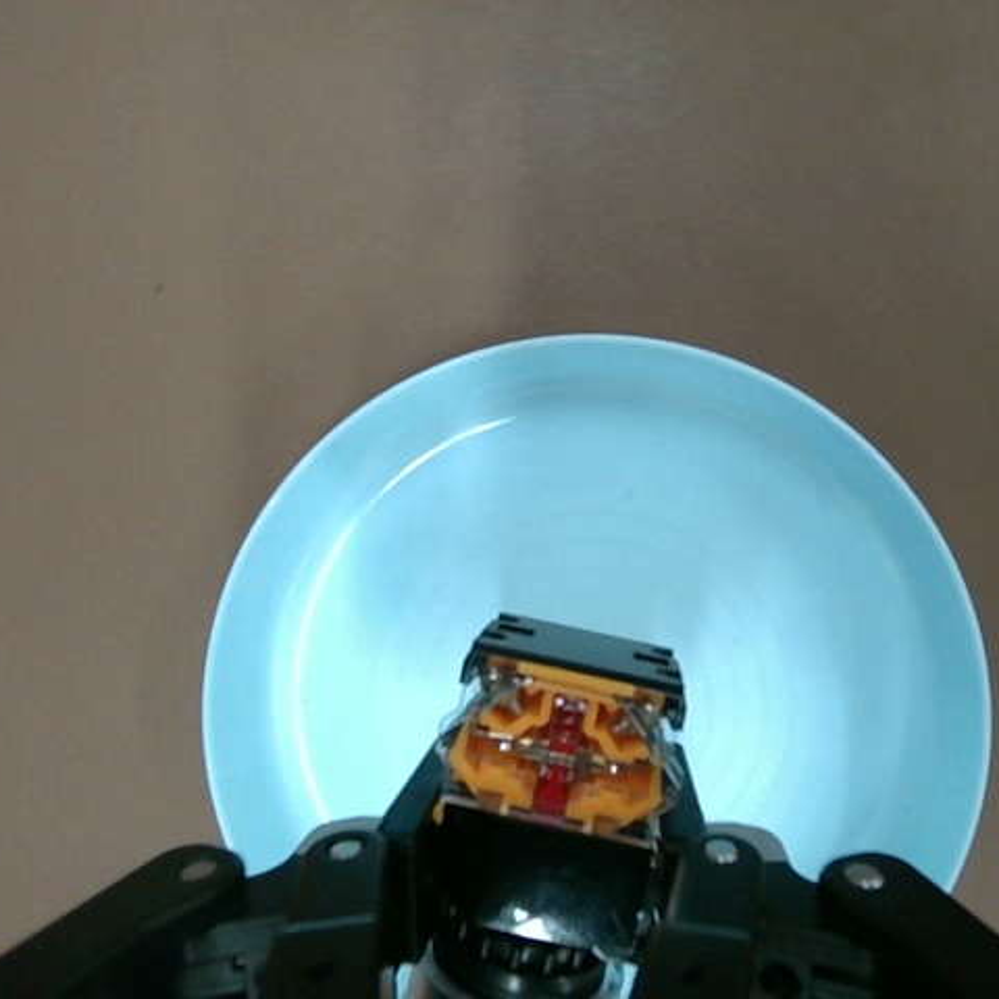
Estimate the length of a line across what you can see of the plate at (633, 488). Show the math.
Real size ≈ 17.5 cm
Opposite edges: (221, 598), (972, 616)
Apparent size = √((972 - 221)² + (616 - 598)²) = 751 px
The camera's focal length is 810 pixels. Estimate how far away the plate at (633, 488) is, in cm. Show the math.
Depth = focal length × real size / apparent size = 810 × 17.5 / 751 = 18.9 cm
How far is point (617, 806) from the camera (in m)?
0.12
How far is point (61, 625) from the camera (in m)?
0.21
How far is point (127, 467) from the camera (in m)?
0.21
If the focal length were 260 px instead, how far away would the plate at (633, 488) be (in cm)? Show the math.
Depth = focal length × real size / apparent size = 260 × 17.5 / 751 = 6.1 cm
